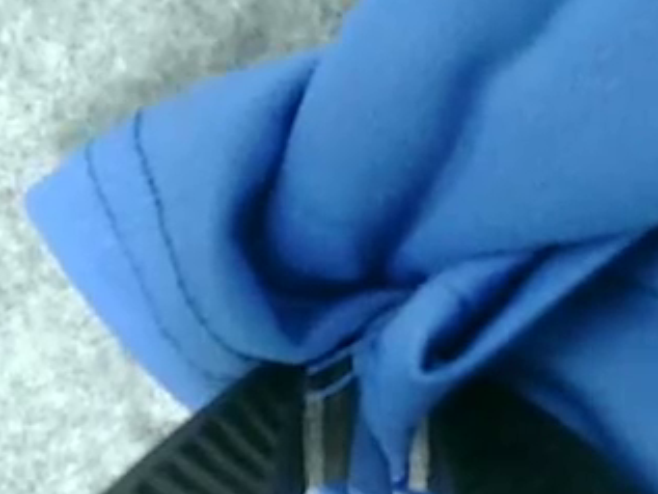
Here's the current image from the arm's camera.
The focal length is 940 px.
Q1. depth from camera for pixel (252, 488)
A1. Close to 100 mm.

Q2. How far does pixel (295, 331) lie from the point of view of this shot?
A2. 118 mm or so.

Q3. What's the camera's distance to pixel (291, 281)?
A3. I'd estimate 118 mm.

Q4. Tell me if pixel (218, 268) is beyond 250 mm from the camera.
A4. No.

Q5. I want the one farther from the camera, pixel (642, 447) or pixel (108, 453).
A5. Pixel (108, 453), by depth.

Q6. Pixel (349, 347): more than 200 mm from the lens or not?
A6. No.

